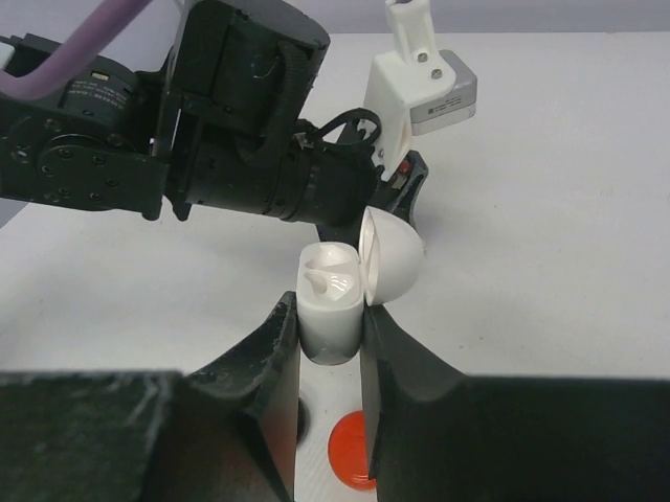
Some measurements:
### Tell me if the spot at x=315, y=351 is nearer to the camera than 10 inches. Reply YES or NO.
YES

### Guess how far the spot at x=28, y=138 is from the lens. In inches, please. Leave out the unit.
7.1

### Camera distance of the spot at x=132, y=286 (inches)? Leave out the unit.
17.6

### How far does the camera sit from the spot at x=88, y=183 (inches)? Leave out the unit.
7.8

### Tell me which of the spot at x=536, y=360 and the spot at x=411, y=318 is more distant from the lens.
spot at x=411, y=318

### How distant is the spot at x=315, y=351 from the spot at x=132, y=286 (inches)? Leave out the unit.
15.3

### How far from the camera would you say the spot at x=387, y=336 is (inches)? Leave out the unit.
4.0

### Based on this photo, what's the distance between the spot at x=411, y=318 and the spot at x=387, y=336 (inches)? Leave out the unit.
9.3

